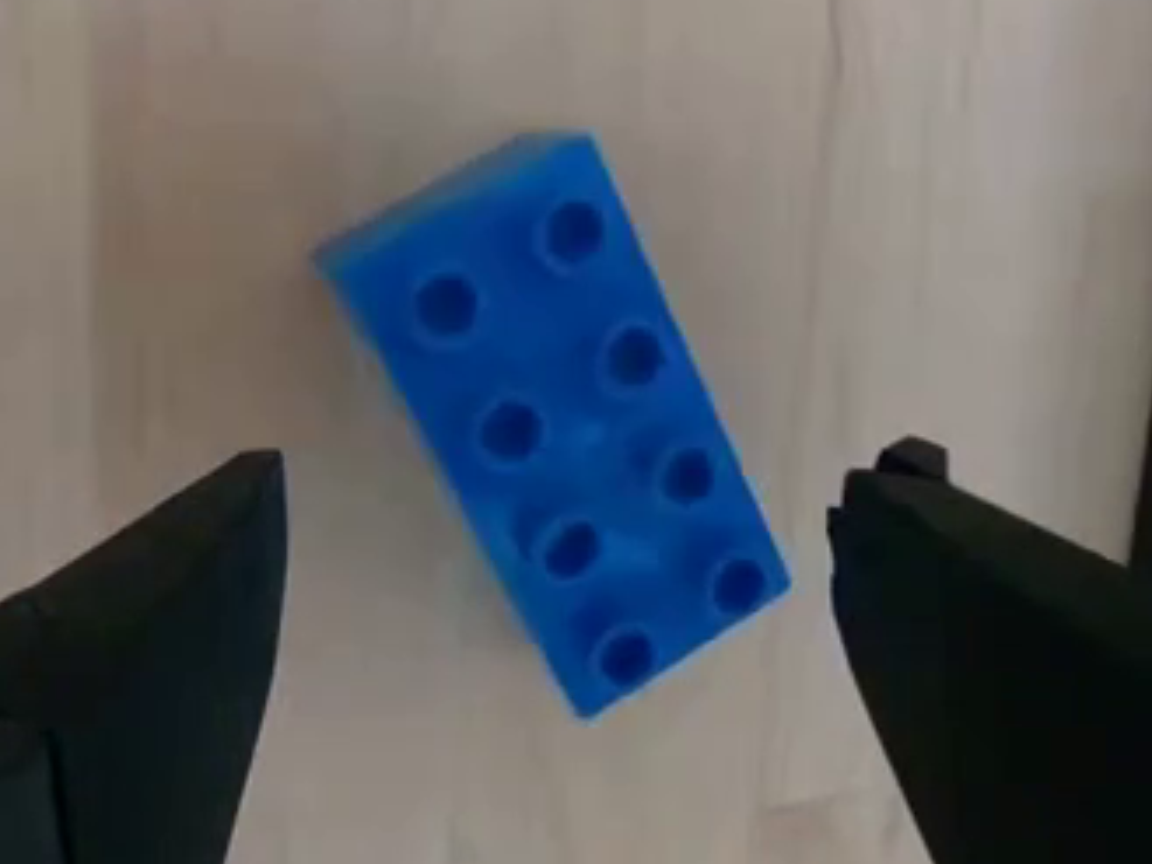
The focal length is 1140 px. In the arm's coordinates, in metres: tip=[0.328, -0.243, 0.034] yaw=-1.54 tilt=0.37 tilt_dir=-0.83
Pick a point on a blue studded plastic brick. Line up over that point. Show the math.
Blue studded plastic brick: pixel (561, 414)
Spot straight below the gripper: (504, 458)
Gap right in the image ≈ 0.007 m
Gap up in the image ≈ 0.005 m
Image right, in the arm's axes = (cos(yaw), sin(yaw)) = (cos(-1.54), sin(-1.54)) = (0.031, -1.000)
Image up, in the arm's axes = (-sin(yaw), cos(yaw)) = (1.000, 0.031)
Move = gap right × image right + gap up × image up = 0.007 × (0.031, -1.000) + 0.005 × (1.000, 0.031) = (0.005, -0.007) m
Target = tip + move = (0.328, -0.243) + (0.005, -0.007) = (0.333, -0.250) m
Distance to move = √(0.005² + (-0.007)²) = 0.009 m
Lined up before moving (within 0.02 m)? 0.009 < 0.02, so yes
